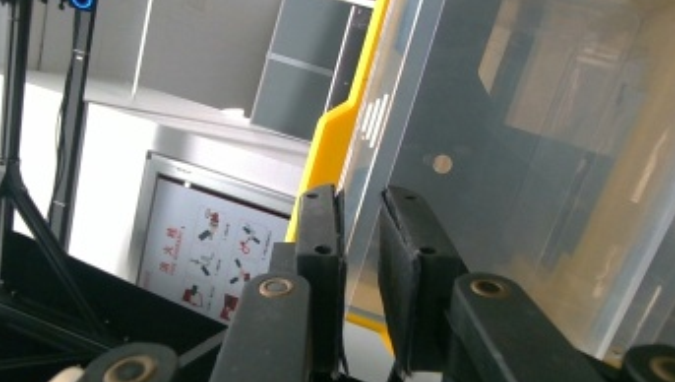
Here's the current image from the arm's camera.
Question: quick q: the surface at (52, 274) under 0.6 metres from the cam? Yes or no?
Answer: No

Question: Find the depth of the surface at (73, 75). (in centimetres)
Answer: 140.7 centimetres

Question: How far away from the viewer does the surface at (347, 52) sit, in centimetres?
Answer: 170.7 centimetres

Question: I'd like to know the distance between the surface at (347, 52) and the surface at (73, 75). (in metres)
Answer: 1.000 metres

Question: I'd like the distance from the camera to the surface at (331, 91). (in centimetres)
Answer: 178.0 centimetres

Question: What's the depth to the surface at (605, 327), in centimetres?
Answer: 13.2 centimetres

